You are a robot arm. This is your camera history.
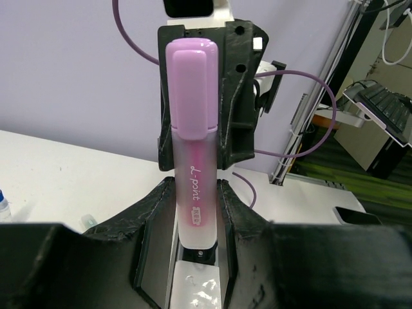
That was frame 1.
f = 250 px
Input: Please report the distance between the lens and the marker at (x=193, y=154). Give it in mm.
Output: 127 millimetres
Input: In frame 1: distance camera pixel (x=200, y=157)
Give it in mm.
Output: 128 millimetres
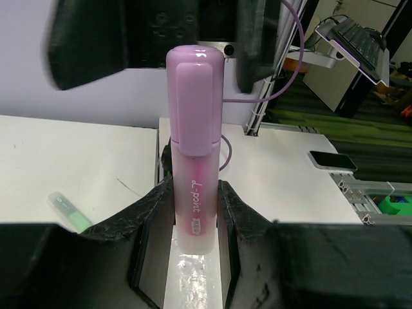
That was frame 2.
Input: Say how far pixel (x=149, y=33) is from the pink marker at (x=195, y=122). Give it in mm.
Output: 69 millimetres
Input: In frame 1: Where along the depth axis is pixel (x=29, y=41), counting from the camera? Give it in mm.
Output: 665 millimetres
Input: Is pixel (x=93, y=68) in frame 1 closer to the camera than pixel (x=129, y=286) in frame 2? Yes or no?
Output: No
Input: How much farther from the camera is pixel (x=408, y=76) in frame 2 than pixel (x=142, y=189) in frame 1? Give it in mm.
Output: 3026 millimetres
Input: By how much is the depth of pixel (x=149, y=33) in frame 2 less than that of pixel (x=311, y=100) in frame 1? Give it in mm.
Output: 564 millimetres
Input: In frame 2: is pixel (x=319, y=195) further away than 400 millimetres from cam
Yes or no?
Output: Yes
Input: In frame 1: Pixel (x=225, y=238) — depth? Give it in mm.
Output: 85 millimetres
